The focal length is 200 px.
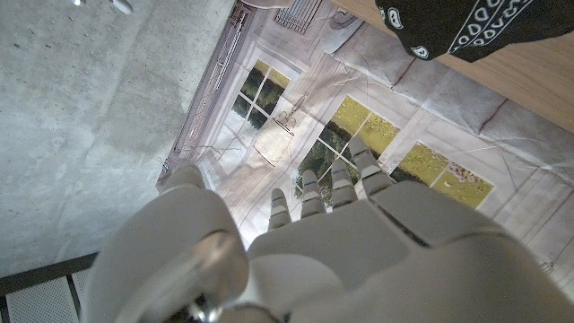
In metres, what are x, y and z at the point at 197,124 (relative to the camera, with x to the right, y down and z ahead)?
(-0.351, -0.160, 0.822)

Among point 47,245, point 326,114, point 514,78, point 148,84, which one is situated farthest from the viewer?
point 47,245

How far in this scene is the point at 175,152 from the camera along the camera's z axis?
88.9 centimetres

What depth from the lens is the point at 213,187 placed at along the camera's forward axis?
2.269 ft

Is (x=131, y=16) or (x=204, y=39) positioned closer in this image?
(x=131, y=16)

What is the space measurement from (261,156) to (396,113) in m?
0.385

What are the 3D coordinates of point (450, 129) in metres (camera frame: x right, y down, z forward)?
(0.351, -0.071, 0.418)

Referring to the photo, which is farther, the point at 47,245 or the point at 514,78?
the point at 47,245

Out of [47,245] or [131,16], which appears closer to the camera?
[131,16]

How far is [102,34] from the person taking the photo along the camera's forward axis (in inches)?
24.07

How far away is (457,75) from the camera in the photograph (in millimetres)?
421

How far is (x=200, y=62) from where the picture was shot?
0.870 metres

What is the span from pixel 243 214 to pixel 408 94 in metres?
0.513

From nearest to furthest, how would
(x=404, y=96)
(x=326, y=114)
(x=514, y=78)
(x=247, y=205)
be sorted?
(x=514, y=78), (x=404, y=96), (x=326, y=114), (x=247, y=205)

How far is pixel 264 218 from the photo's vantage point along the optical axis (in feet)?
1.818

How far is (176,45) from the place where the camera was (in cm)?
76.6

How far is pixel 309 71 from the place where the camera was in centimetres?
59.4

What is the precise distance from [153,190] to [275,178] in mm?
928

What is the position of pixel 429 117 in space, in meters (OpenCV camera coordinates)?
(0.320, -0.100, 0.437)

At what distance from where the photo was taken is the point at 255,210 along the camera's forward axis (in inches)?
22.65

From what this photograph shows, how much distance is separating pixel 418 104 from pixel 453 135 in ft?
0.297

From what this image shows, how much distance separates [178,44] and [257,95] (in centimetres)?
39.0

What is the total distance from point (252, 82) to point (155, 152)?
647 mm
